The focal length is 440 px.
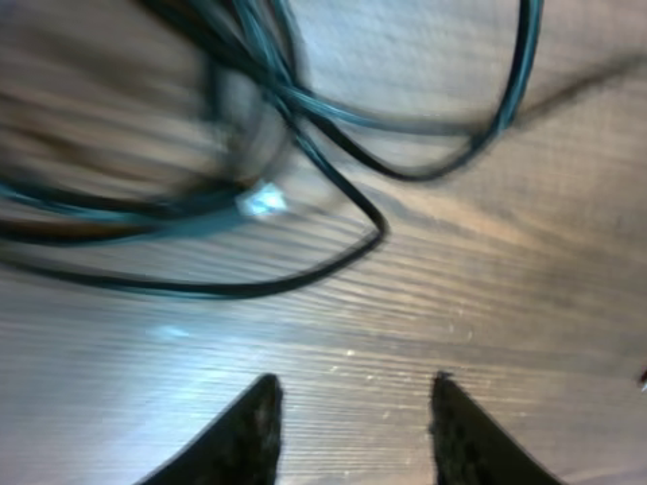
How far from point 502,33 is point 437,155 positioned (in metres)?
0.053

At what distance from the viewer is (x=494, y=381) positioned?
23.7 cm

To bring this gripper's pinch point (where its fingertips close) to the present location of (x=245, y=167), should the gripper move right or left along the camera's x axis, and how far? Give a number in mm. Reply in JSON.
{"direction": "left", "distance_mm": 36}

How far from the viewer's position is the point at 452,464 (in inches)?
2.71

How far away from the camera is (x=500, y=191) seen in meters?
0.192

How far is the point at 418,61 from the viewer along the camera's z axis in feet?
0.534

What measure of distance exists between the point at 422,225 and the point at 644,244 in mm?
139

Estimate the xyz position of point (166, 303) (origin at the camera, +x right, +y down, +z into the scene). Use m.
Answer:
(-0.061, 0.024, 0.177)

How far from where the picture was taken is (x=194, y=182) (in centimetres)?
16.2

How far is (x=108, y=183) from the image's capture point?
6.14 inches

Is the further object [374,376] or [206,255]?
[374,376]

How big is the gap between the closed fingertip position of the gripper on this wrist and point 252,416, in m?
0.030

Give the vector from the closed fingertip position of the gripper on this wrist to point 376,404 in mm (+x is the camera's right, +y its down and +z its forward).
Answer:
(20, 49, 128)

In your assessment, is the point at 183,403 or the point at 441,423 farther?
the point at 183,403

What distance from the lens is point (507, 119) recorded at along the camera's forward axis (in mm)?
180

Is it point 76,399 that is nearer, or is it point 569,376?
point 76,399

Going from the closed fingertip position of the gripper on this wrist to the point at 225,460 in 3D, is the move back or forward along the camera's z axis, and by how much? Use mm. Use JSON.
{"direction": "back", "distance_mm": 34}

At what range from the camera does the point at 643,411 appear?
28.4cm

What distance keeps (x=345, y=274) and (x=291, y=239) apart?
0.096 feet

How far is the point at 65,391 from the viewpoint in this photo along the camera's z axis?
0.181 m

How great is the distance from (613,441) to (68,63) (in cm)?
37.5

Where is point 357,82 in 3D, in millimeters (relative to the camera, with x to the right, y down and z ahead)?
(13, -59, 161)

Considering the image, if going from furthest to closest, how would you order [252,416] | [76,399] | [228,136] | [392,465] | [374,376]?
1. [392,465]
2. [374,376]
3. [76,399]
4. [228,136]
5. [252,416]

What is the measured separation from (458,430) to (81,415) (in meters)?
0.175

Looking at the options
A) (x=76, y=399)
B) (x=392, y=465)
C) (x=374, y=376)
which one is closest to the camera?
(x=76, y=399)

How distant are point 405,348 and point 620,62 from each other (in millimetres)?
163

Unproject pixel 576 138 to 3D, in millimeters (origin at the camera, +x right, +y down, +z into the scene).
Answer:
(116, -48, 190)
